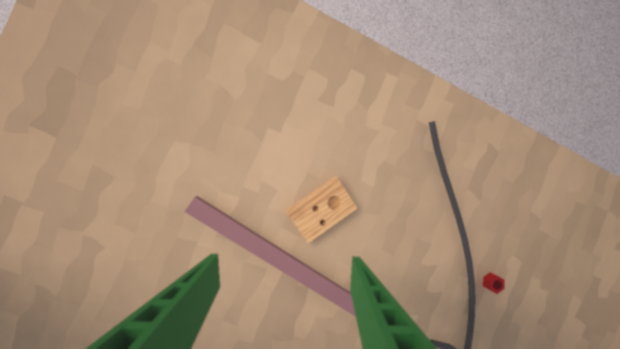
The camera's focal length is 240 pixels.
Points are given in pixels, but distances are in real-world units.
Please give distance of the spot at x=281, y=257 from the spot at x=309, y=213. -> 51 millimeters
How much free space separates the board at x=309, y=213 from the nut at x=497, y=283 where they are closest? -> 181 millimeters
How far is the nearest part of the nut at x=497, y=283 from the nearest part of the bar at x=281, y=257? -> 118 millimeters
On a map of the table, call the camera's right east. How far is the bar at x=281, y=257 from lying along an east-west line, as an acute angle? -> 35°
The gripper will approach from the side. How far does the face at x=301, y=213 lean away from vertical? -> 90°
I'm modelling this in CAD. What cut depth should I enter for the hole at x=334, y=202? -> 6 millimeters
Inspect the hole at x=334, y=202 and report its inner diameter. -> 14 millimeters
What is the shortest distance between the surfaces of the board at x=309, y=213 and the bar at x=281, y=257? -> 20 millimeters
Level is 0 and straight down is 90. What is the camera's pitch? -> 81°
